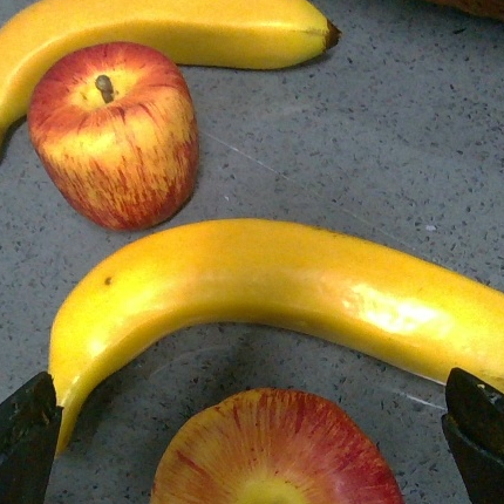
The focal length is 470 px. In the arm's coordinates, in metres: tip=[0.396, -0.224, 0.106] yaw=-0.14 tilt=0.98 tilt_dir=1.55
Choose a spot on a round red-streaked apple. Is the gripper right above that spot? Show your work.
Round red-streaked apple: at (279, 483)
Spot straight below the gripper: (247, 399)
Gap right in the picture ≈ 0.007 m
Gap up in the picture ≈ -0.020 m
Picture right, in the arm's axes = (cos(yaw), sin(yaw)) = (cos(-0.14), sin(-0.14)) = (0.990, -0.140)
Picture up, in the arm's axes = (-sin(yaw), cos(yaw)) = (0.140, 0.990)
Move = gap right * picture right + gap up * picture up = 0.007 * (0.990, -0.140) + (-0.020) * (0.140, 0.990) = (0.004, -0.021) m
Goal = tip + move = (0.396, -0.224) + (0.004, -0.021) = (0.400, -0.245) m
Length of the move = sqrt(0.004^2 + (-0.021)^2) = 0.021 m
Lined up (within 0.02 m)? 0.021 >= 0.02, so no
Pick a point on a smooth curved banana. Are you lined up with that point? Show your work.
Smooth curved banana: at (293, 290)
Spot straight below the gripper: (247, 399)
Gap right in the picture ≈ 0.015 m
Gap up in the picture ≈ 0.043 m
Picture right, in the arm's axes = (cos(yaw), sin(yaw)) = (cos(-0.14), sin(-0.14)) = (0.990, -0.140)
Picture up, in the arm's axes = (-sin(yaw), cos(yaw)) = (0.140, 0.990)
Move = gap right * picture right + gap up * picture up = 0.015 * (0.990, -0.140) + 0.043 * (0.140, 0.990) = (0.021, 0.040) m
Goal = tip + move = (0.396, -0.224) + (0.021, 0.040) = (0.417, -0.184) m
Length of the move = sqrt(0.021^2 + 0.040^2) = 0.045 m
Lined up (within 0.02 m)? 0.045 >= 0.02, so no
